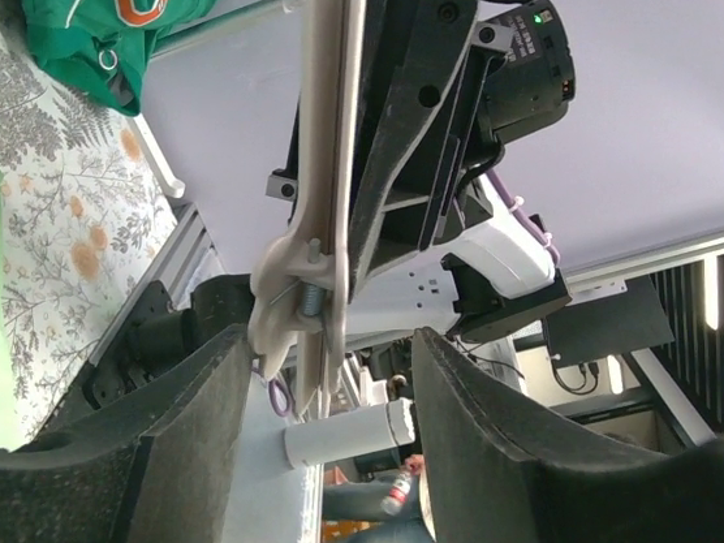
Input: Check the photo: how much farther is the surface at (642, 400) than the surface at (74, 179)? Give it in cm. A rough figure will do. Write numbers in words.
Output: four hundred thirty-two centimetres
Input: What's the spatial distance between the surface at (590, 134) and the surface at (387, 242)? Give it in cm. A rough figure will do. Write numbers in words.
Output: sixty-seven centimetres
Input: Quick one: depth of the surface at (117, 123)? Give it in cm. A rough figure will do. Write numbers in words.
Output: sixty-eight centimetres
Input: Can you tell me whether the surface at (598, 323) or the surface at (387, 242) is closer to the camera?
Output: the surface at (387, 242)
Input: Please tell me the depth of the surface at (590, 134) as seen from the camera. Give it in cm. A rough figure will do. Write numbers in words.
Output: seventy-nine centimetres
Input: How far into the scene is the surface at (675, 171), counting from the camera? Give it in cm. A rough figure will do. Write numbers in words.
Output: eighty-two centimetres
